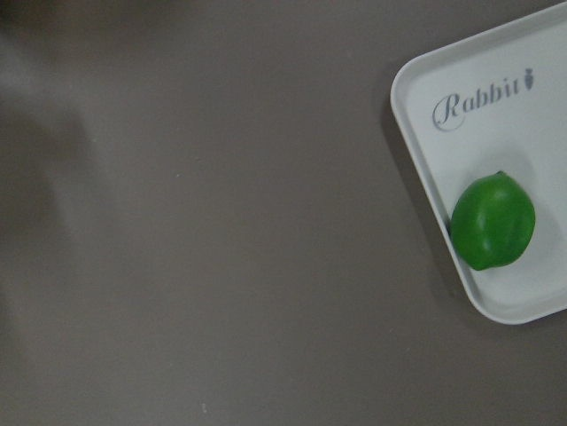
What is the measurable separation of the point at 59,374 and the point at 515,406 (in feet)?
1.210

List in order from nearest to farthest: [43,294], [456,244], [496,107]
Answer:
[456,244] < [496,107] < [43,294]

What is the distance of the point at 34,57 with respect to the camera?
1.168 feet

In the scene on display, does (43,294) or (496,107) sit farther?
(43,294)

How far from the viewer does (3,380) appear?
34.8 centimetres

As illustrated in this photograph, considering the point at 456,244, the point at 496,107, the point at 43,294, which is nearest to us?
the point at 456,244

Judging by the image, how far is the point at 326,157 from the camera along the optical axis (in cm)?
33.6

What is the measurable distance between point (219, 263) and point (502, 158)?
241 mm

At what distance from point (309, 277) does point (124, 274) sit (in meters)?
0.154

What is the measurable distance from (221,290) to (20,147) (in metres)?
0.213

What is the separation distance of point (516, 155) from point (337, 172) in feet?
0.460

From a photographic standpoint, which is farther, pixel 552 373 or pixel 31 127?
pixel 31 127

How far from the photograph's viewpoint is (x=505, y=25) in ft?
1.051

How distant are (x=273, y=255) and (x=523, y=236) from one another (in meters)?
0.182

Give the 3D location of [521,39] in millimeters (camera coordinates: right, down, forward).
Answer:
(189, -140, 327)

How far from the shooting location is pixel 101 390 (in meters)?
0.341

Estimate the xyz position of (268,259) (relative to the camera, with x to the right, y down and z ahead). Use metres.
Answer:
(-0.012, 0.036, 0.336)

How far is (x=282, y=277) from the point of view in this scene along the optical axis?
1.097 ft

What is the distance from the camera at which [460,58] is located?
329 mm

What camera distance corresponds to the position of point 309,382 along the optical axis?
0.330 m

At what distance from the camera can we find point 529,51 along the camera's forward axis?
1.070 ft

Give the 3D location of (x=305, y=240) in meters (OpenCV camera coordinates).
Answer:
(0.017, 0.020, 0.334)

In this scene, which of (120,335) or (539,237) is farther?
(120,335)
